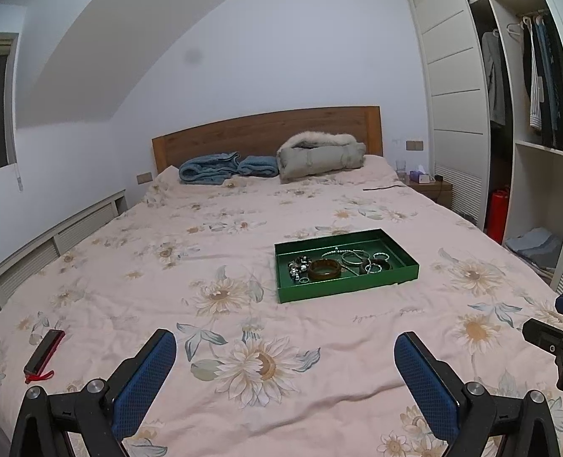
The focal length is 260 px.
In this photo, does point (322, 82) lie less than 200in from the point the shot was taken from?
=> Yes
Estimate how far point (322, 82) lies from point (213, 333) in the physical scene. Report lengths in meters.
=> About 1.938m
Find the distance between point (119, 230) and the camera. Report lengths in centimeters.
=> About 116.3cm
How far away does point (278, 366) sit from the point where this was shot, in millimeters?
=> About 333mm
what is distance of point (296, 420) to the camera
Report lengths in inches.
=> About 9.8in
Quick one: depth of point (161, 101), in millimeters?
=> About 1842mm
